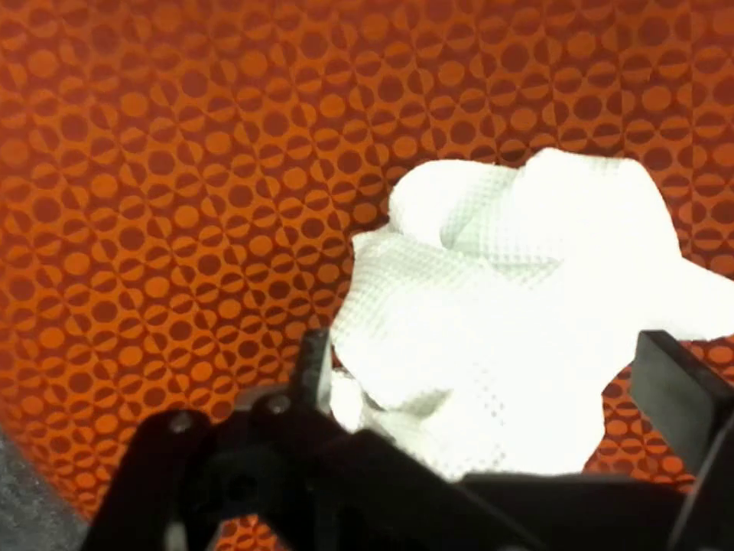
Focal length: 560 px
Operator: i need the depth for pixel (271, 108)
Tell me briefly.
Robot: I'd say 26.9 cm.
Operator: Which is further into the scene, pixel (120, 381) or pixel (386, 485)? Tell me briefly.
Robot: Probably pixel (120, 381).
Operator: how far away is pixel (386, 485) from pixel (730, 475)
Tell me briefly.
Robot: It comes to 5.4 cm.
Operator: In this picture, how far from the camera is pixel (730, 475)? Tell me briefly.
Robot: Maybe 8.7 cm.
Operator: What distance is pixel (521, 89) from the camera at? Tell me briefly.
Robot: That's 26.1 cm.
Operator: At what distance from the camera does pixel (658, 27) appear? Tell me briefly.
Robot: Looks like 24.2 cm.
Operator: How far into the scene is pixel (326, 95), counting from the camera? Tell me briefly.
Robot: About 26.7 cm.
